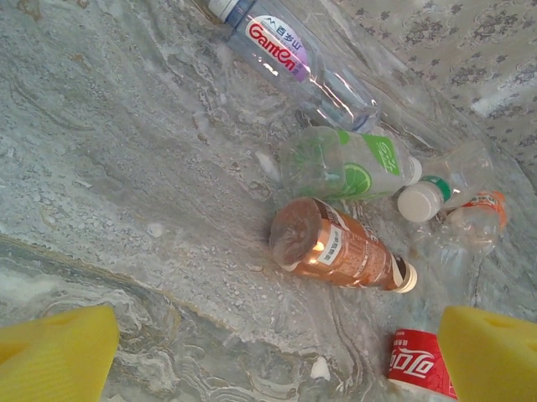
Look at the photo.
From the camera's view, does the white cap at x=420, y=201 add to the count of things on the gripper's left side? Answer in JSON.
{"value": "no"}
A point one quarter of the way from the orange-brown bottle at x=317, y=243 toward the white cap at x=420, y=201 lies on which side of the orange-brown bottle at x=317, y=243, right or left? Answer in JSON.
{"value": "right"}
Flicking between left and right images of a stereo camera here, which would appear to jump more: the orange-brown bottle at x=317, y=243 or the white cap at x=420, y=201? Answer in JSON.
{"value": "the orange-brown bottle"}
